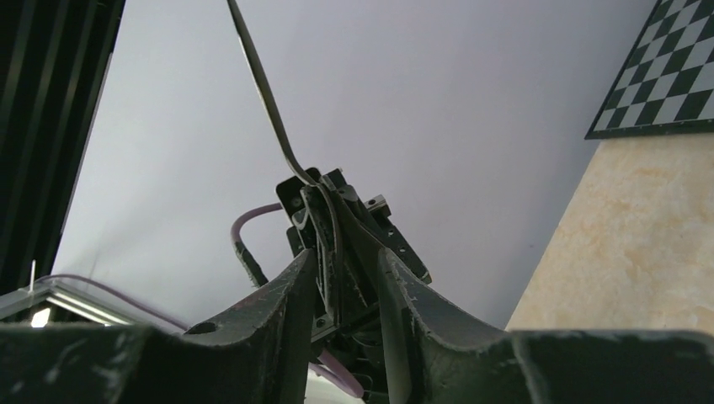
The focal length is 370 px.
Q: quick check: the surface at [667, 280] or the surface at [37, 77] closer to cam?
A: The surface at [667, 280] is nearer the lens.
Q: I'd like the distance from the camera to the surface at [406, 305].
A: The surface at [406, 305] sits about 3.5 inches away.
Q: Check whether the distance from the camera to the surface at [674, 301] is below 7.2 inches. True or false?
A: false
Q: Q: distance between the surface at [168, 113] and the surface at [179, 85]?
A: The distance is about 2.4 inches.
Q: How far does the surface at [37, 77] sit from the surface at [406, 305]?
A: About 45.5 inches, straight-line.
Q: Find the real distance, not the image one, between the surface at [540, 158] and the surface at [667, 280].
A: 13.1 inches
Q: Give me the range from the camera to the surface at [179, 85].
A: Looks like 28.1 inches.
